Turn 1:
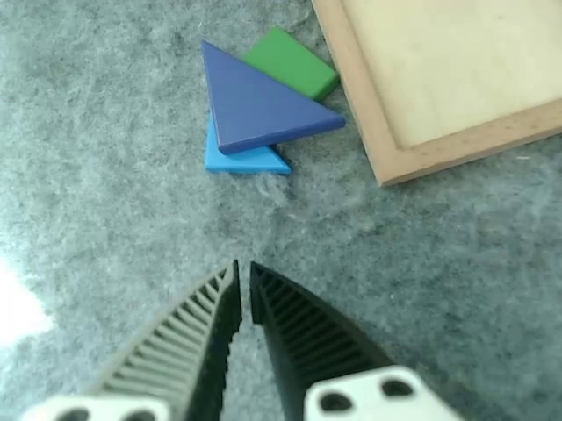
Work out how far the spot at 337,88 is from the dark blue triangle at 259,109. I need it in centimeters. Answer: 3.7
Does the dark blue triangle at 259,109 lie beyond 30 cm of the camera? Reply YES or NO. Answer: NO
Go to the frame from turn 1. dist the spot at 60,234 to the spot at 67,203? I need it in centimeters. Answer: 1.4
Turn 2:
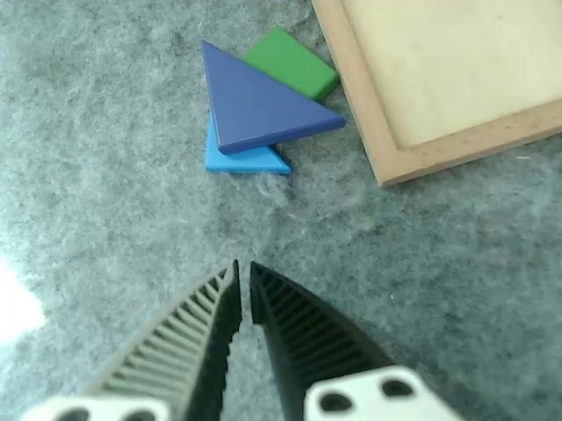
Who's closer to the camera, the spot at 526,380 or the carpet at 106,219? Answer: spot at 526,380
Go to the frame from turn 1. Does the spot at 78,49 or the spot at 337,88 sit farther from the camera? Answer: spot at 78,49
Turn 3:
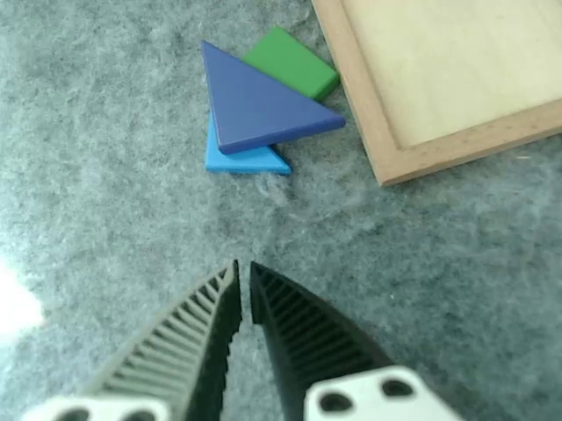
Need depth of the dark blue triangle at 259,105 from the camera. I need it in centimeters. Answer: 14.2
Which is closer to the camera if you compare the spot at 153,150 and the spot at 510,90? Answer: spot at 510,90
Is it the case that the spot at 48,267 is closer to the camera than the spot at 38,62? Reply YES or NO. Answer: YES
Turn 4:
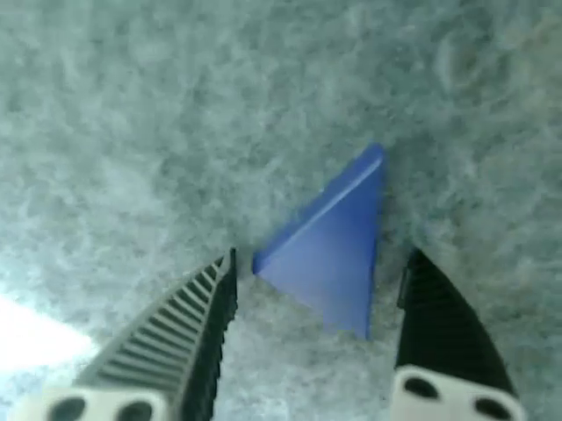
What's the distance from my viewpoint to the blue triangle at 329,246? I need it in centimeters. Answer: 12.0
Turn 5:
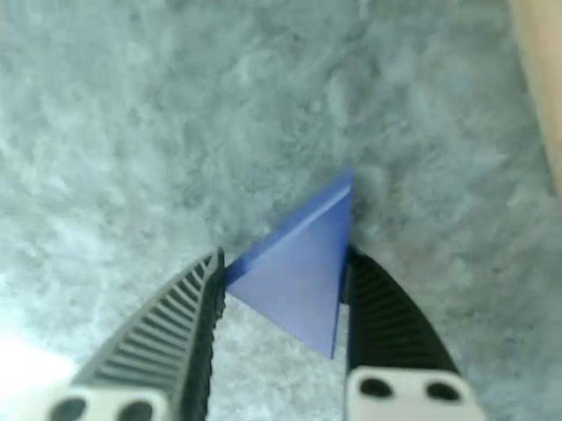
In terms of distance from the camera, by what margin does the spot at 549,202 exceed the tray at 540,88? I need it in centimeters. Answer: 2.4
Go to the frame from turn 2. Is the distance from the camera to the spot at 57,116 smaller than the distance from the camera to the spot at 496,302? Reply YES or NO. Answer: NO
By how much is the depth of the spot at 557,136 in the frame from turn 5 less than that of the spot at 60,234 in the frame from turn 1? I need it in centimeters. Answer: 5.7
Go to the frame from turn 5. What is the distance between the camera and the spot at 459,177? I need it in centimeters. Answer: 12.1
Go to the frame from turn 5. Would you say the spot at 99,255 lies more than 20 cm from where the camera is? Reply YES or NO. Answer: NO
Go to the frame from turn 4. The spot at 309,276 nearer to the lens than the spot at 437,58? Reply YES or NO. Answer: NO
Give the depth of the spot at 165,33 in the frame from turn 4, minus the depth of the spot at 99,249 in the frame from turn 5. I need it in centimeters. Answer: -2.9
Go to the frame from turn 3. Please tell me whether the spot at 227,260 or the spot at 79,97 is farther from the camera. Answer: spot at 79,97
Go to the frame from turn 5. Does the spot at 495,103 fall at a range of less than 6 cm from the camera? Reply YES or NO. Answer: NO
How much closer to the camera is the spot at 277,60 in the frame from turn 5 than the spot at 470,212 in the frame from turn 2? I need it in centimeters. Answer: 4.0
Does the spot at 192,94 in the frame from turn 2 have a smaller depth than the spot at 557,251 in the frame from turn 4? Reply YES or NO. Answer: NO
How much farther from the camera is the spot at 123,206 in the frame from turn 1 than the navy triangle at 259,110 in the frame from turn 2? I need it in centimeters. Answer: 2.4
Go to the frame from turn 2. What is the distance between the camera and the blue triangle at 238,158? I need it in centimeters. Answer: 14.7
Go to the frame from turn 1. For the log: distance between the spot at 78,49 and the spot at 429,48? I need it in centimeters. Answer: 15.5
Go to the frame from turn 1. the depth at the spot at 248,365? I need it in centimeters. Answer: 14.6
